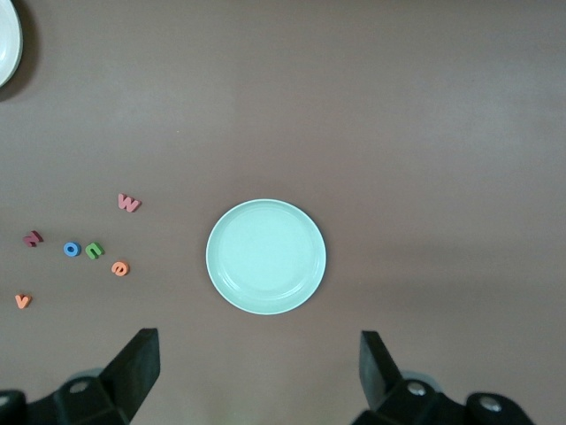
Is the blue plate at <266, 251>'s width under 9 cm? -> No
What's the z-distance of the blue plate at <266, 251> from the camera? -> 58.4 cm
